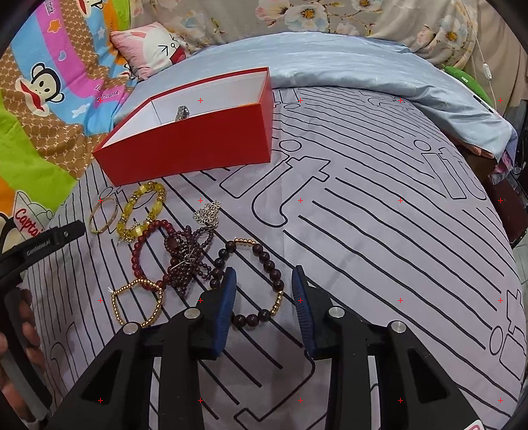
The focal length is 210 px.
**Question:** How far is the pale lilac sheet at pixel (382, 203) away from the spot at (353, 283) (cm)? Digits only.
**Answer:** 7.7

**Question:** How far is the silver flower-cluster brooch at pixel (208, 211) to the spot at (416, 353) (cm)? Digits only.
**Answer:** 18.1

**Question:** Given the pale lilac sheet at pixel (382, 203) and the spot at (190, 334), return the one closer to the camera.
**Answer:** spot at (190, 334)

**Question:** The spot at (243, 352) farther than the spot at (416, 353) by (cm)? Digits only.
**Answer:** 6.4

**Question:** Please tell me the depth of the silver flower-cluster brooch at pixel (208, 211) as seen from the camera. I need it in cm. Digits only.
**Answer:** 18.5

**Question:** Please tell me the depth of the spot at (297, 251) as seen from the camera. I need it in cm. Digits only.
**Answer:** 15.0

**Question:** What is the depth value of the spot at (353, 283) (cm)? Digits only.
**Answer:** 12.7

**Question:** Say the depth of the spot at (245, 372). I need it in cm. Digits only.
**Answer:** 10.2

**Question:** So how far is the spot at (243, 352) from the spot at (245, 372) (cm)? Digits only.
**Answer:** 1.3

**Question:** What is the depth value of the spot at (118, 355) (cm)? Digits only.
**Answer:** 4.8

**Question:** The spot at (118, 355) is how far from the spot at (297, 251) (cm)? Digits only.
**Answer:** 12.9

